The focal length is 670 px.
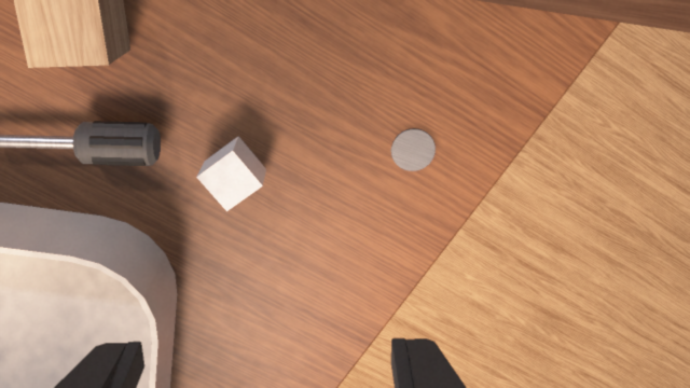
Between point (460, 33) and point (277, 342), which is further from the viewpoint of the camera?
point (277, 342)

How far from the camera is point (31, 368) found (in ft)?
1.447

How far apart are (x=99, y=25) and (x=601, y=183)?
1178 mm

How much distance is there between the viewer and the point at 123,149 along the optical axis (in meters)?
0.362

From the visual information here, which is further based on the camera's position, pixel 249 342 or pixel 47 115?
pixel 249 342

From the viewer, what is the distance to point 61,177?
1.288 ft

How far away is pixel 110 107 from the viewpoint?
37.7 centimetres

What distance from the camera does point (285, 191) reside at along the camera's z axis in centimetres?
39.9

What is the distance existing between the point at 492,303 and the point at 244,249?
3.586 ft

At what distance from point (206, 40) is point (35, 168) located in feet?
0.423

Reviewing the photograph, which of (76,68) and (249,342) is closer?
(76,68)

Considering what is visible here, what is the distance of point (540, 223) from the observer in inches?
53.14

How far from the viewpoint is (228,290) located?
42.5cm

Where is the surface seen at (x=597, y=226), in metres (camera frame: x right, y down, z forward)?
(0.514, 0.067, 1.355)

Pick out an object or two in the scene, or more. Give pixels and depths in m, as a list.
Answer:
- cube [232,174]: 0.367 m
- screwdriver [100,142]: 0.359 m
- coin [413,149]: 0.388 m

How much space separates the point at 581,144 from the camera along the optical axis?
128.6 centimetres

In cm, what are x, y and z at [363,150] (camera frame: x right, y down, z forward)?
(1.1, -2.6, 39.0)

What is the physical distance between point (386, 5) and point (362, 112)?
0.198 ft
